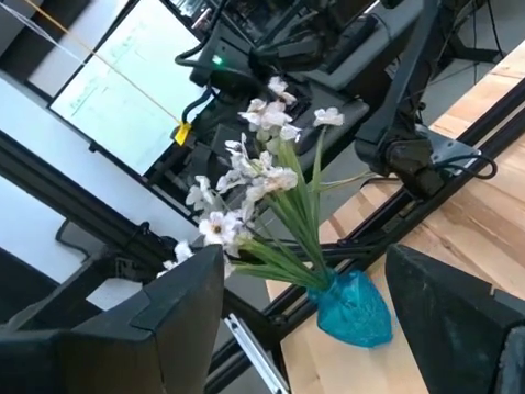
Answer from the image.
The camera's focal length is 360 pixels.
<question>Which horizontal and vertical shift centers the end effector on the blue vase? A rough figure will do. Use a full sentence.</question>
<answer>The in-plane displacement between the gripper axis and the blue vase amounts to 8 cm to the right and 24 cm down.</answer>
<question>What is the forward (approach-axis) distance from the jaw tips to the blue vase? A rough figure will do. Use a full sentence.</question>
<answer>Only counting the approach direction, the blue vase is forward of the fingertip plane by 26 cm.</answer>
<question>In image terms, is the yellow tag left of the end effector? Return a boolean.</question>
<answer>True</answer>
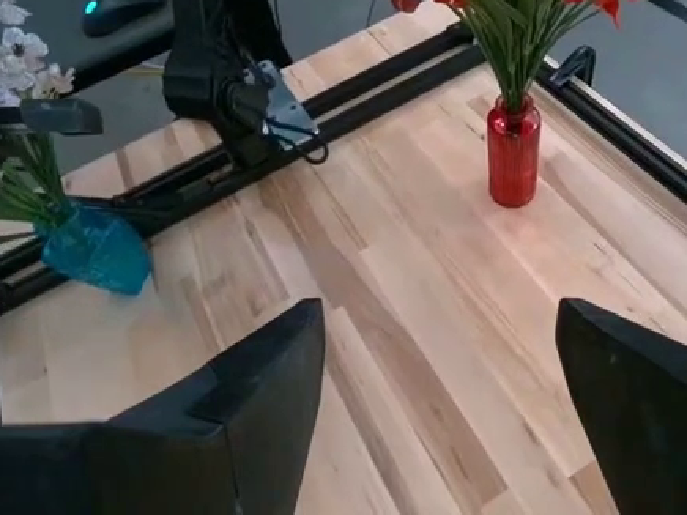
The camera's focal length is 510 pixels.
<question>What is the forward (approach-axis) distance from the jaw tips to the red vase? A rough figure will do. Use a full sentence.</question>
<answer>Only counting the approach direction, the red vase is forward of the fingertip plane by 39 cm.</answer>
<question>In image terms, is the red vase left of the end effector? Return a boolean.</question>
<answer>False</answer>
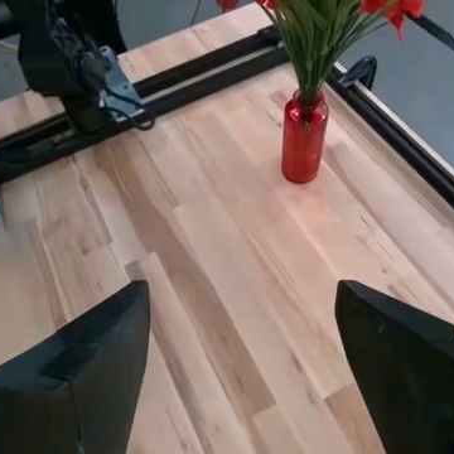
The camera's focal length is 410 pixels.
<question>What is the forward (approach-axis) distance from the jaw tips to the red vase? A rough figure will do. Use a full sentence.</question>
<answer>Only counting the approach direction, the red vase is forward of the fingertip plane by 39 cm.</answer>
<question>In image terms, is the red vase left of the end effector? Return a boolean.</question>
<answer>False</answer>
